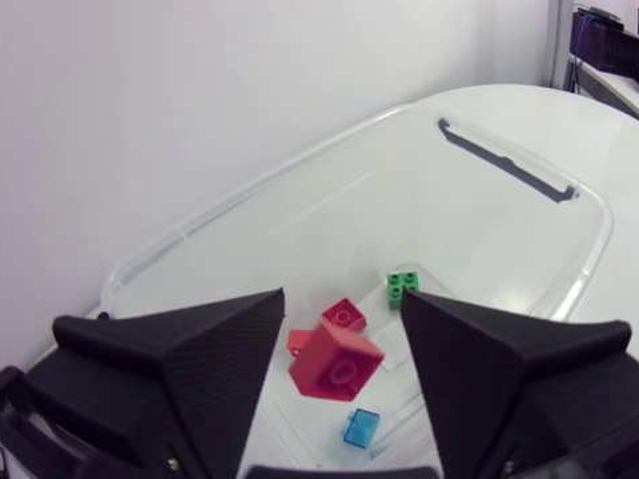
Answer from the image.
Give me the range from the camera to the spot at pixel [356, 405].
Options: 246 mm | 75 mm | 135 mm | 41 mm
246 mm
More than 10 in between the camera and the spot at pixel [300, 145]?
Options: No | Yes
Yes
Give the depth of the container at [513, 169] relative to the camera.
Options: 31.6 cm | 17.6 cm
17.6 cm
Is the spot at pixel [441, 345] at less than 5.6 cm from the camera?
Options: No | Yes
No
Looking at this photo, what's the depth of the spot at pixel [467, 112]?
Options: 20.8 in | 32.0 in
20.8 in
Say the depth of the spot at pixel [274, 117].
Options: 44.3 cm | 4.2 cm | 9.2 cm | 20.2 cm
44.3 cm
